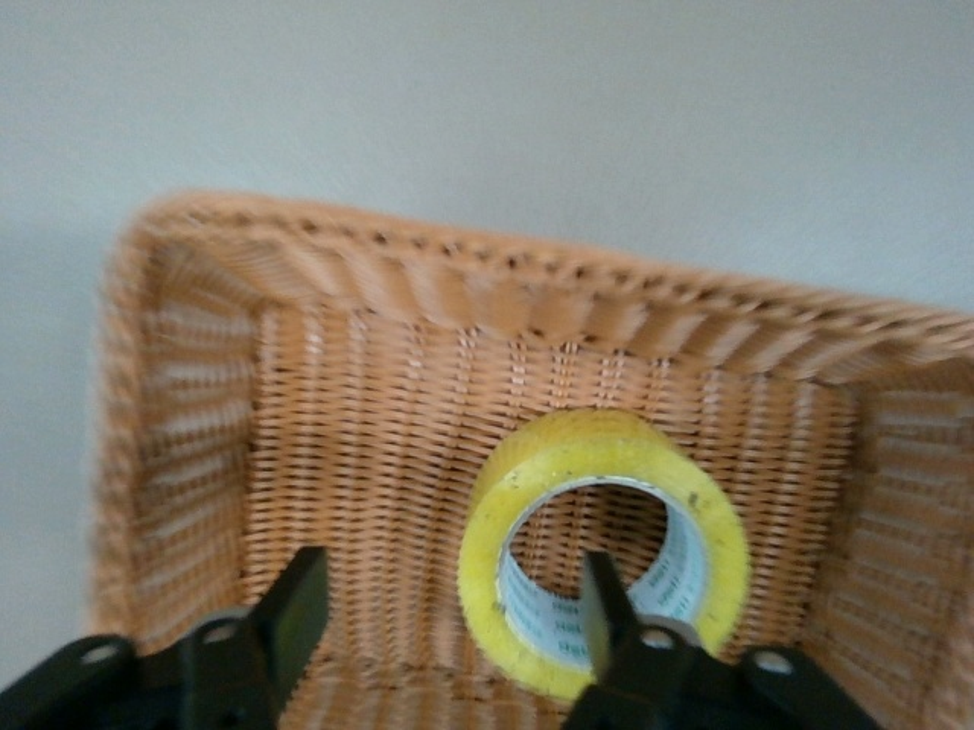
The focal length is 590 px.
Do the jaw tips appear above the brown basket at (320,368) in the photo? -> no
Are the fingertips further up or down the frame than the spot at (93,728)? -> up
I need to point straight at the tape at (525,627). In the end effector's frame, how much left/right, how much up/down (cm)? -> right: 2.4 centimetres, down: 5.0 centimetres
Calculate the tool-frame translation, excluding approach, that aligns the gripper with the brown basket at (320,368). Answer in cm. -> left: 6.9 centimetres, up: 5.4 centimetres
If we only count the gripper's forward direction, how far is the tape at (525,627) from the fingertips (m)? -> 0.074 metres
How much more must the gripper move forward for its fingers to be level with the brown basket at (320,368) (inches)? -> 4.5 inches
